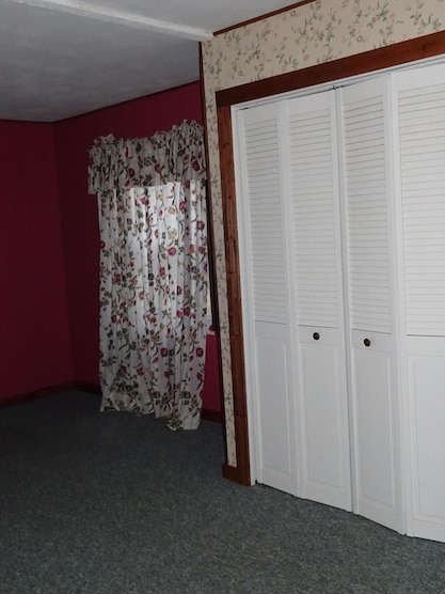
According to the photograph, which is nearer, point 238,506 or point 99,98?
point 238,506

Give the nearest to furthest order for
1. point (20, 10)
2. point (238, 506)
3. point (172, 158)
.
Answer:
1. point (20, 10)
2. point (238, 506)
3. point (172, 158)

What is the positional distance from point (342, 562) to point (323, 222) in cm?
151

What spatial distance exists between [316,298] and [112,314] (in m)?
2.53

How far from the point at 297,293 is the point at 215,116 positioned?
3.41 feet

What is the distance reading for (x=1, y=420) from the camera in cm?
539

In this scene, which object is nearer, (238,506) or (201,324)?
(238,506)

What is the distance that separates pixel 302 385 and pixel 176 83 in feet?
7.94

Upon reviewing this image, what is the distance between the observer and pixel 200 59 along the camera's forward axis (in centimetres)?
367

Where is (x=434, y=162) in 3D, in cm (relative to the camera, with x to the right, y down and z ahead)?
(87, -55, 283)

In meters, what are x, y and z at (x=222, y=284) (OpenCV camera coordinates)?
(0.00, -0.07, 3.76)

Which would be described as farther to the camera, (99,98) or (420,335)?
(99,98)

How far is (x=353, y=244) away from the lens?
317 centimetres

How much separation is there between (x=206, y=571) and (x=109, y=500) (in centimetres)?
96

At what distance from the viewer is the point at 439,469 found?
299 cm

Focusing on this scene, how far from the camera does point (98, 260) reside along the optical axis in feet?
19.1

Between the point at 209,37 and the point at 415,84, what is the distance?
122 centimetres

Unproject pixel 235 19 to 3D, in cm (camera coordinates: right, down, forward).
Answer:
(6, -137, 336)

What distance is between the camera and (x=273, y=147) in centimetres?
341

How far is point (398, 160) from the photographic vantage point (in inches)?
115

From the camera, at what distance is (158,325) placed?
5201 mm

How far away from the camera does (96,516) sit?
11.5ft

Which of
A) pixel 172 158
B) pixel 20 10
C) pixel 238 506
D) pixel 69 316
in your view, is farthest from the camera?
pixel 69 316
